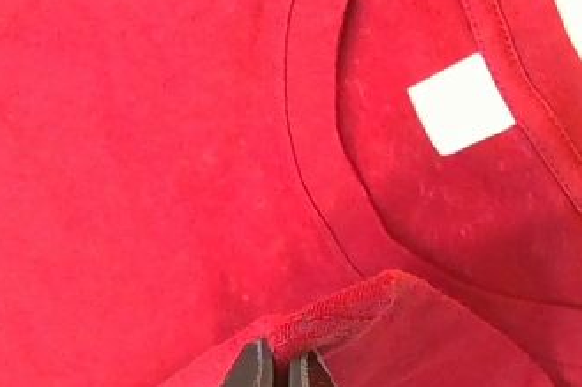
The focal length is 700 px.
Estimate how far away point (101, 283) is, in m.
0.301
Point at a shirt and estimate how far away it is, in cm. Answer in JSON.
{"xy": [29, 144], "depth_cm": 30.1}
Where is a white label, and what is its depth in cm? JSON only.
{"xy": [460, 103], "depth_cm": 22.4}
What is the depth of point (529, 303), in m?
0.227
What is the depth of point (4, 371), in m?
0.337
